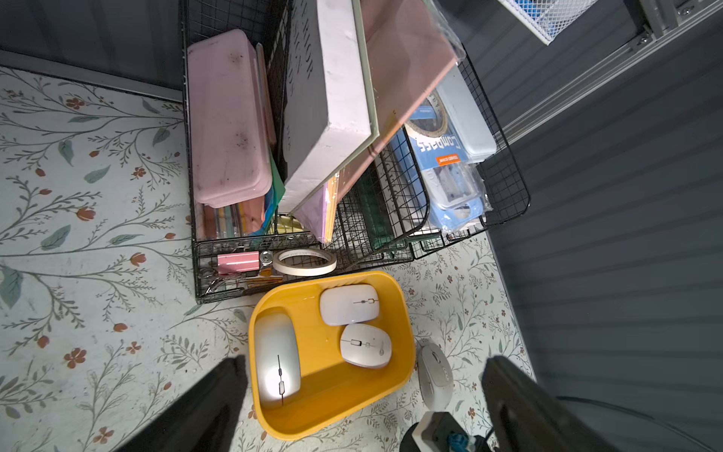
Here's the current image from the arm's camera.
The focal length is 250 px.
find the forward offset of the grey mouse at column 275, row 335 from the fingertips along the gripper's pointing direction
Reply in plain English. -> Projected onto the approach axis, the distance from the fingertips to the grey mouse at column 275, row 335 comes to 177mm.
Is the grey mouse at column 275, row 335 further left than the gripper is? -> Yes
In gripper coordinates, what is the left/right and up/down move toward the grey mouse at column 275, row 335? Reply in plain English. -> To center the grey mouse at column 275, row 335 on the tool axis, the gripper moves 113mm left and 186mm down.
